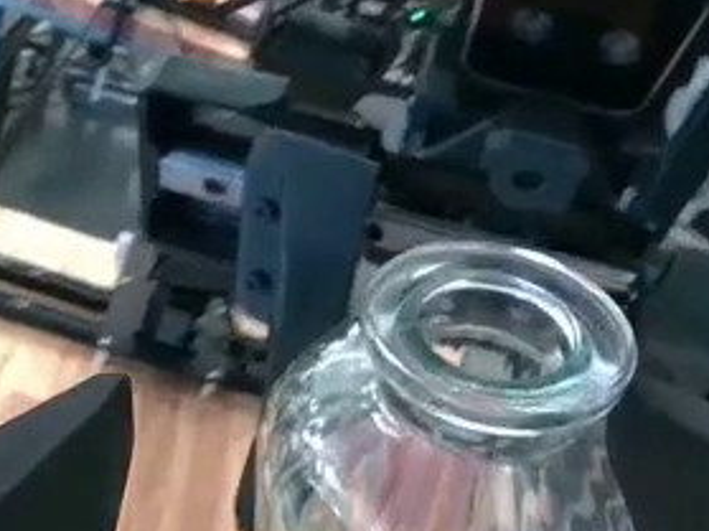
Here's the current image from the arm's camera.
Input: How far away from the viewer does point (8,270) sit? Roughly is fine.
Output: Its depth is about 80 cm.
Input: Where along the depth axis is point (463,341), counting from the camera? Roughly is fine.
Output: Estimated at 11 cm.
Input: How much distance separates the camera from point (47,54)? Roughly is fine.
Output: 274 cm from the camera.
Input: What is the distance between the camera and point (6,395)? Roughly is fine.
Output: Somewhere near 69 cm.
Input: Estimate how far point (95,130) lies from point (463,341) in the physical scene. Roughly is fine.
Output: They're about 286 cm apart.
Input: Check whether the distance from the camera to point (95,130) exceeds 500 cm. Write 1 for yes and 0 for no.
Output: 0
